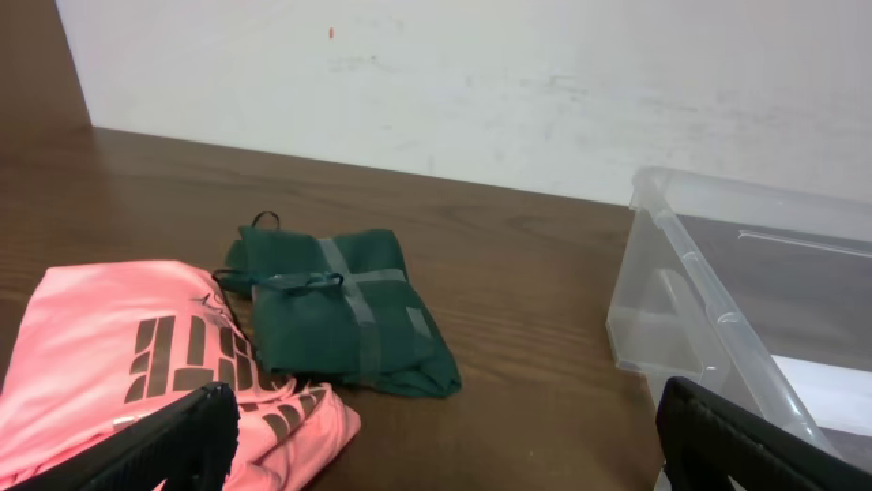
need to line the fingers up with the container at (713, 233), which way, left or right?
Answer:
right
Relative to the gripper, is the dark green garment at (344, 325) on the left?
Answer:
yes
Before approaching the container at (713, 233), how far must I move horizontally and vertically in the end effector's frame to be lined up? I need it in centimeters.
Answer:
22.0 cm to the right, then 7.5 cm down
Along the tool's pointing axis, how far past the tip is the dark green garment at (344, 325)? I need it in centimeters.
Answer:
15.5 cm
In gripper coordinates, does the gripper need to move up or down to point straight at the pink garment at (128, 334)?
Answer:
down
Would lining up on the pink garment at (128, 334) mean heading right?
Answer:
no
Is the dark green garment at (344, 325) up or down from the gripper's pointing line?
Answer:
down
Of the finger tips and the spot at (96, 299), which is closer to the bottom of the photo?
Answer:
the finger tips
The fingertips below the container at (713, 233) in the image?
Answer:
yes
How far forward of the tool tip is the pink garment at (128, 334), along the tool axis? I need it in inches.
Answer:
5.3 in
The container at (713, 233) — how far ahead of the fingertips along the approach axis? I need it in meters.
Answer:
0.252 m
